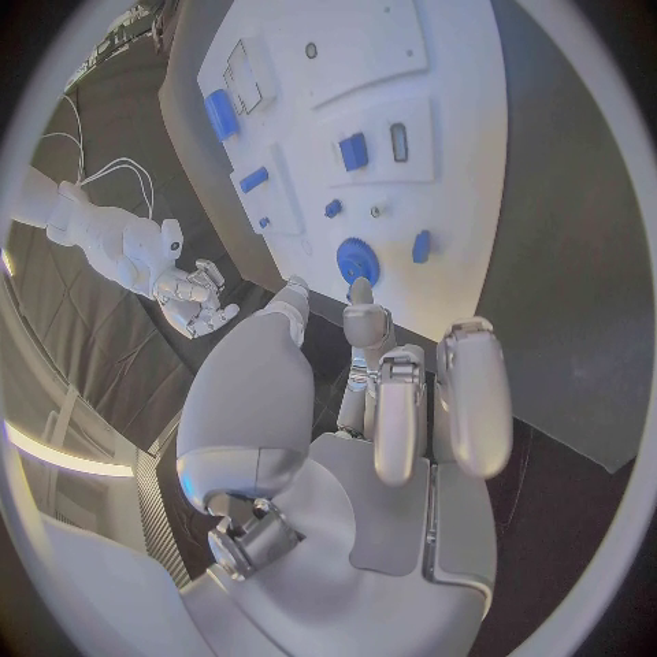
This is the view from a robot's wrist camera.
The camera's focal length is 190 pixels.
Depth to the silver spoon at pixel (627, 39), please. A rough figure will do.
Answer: This image doesn't seem to have a silver spoon in it.
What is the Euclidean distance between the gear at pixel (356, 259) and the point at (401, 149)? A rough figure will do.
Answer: Close to 113 mm.
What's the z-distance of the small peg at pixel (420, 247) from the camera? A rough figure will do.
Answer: About 140 mm.
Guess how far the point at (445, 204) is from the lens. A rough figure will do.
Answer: The point at (445, 204) sits about 118 mm away.
